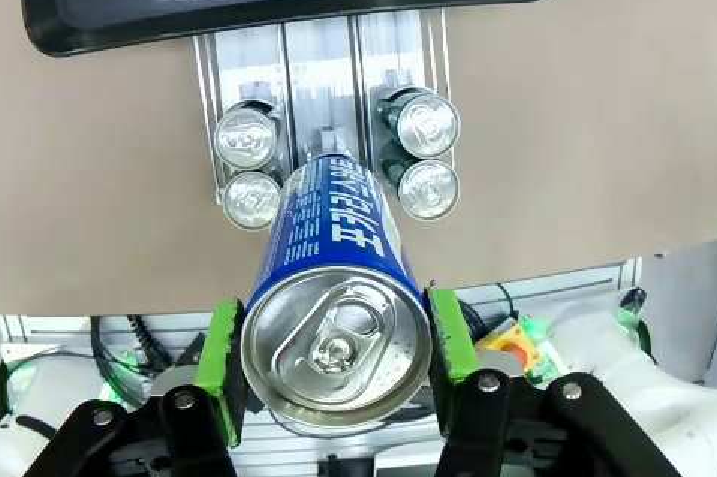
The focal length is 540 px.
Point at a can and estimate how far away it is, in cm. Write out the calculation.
Location: (419, 117)
Endpoints: (397, 137), (446, 100)
Apparent size = √((446 - 397)² + (137 - 100)²) = 61 px
True size ≈ 5.0 cm
Distance from the camera = focal length · true size / apparent size = 540 · 5.0 / 61 = 44.3 cm
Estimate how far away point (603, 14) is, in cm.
53.3
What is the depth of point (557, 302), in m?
0.771
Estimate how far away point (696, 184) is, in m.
0.582
